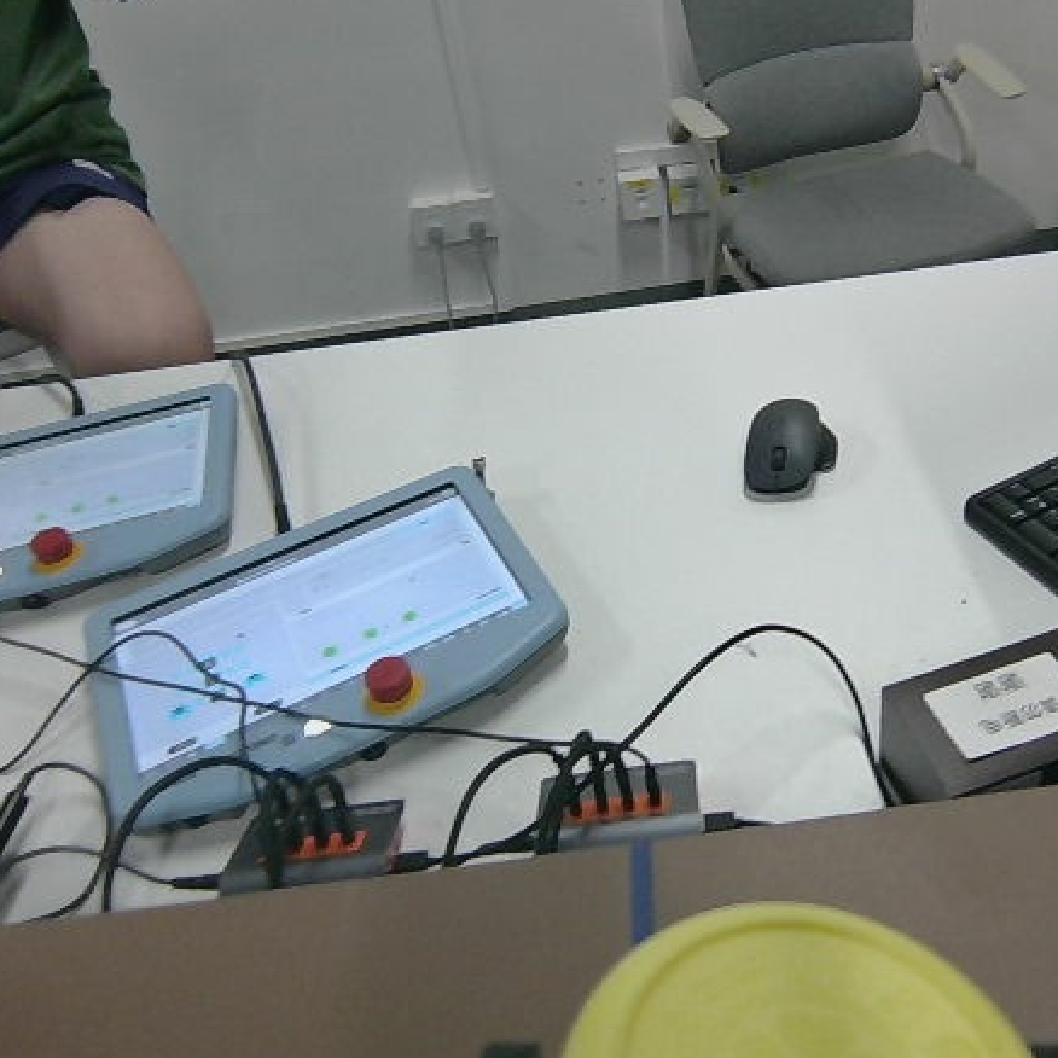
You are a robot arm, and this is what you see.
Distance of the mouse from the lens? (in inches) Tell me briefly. That's 34.5 inches.
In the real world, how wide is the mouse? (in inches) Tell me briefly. Maybe 2.9 inches.
